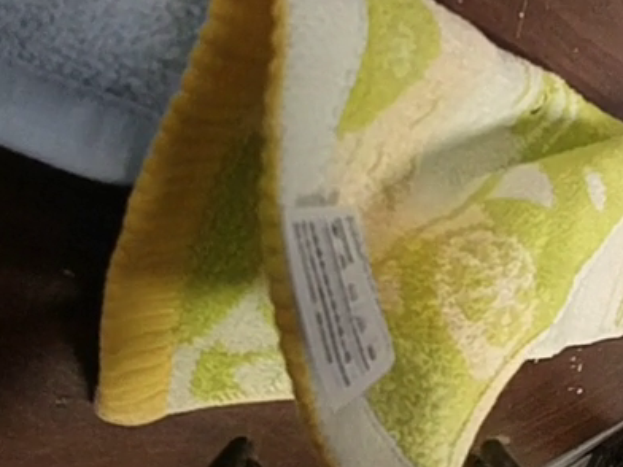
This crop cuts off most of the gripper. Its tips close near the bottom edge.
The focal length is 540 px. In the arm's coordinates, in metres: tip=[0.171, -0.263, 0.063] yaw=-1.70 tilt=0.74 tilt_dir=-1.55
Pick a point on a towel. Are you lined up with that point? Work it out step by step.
Towel: at (383, 212)
Going straight down, the gripper lands at: (365, 464)
Offset right in the picture ≈ 0.035 m
Offset up in the picture ≈ 0.034 m
Picture right, in the arm's axes = (cos(yaw), sin(yaw)) = (cos(-1.70), sin(-1.70)) = (-0.129, -0.992)
Picture up, in the arm's axes = (-sin(yaw), cos(yaw)) = (0.992, -0.129)
Move = offset right × picture right + offset up × picture up = 0.035 × (-0.129, -0.992) + 0.034 × (0.992, -0.129) = (0.029, -0.039) m
Goal = tip + move = (0.171, -0.263) + (0.029, -0.039) = (0.200, -0.302) m
Distance to move = √(0.029² + (-0.039)²) = 0.049 m
Lined up (within 0.02 m)? 0.049 ≥ 0.02, so no
